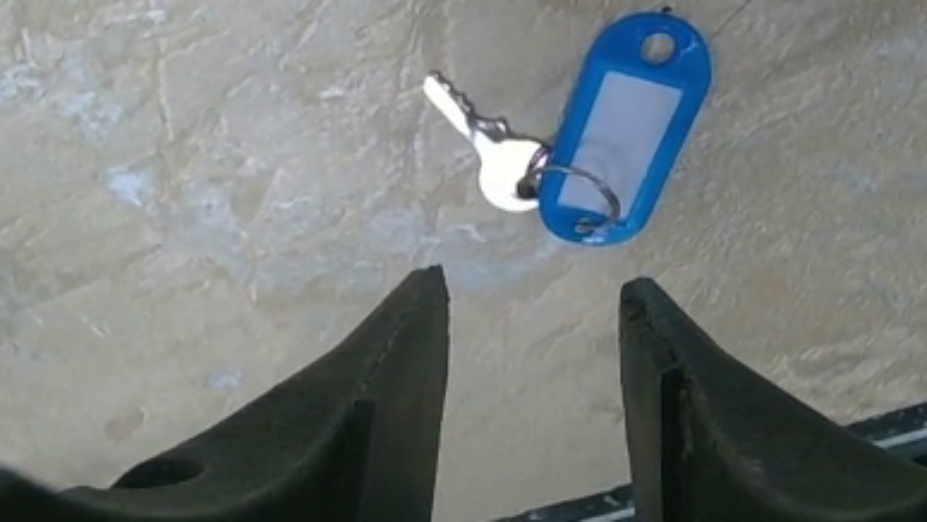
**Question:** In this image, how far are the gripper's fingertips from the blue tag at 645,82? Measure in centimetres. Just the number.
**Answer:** 4.4

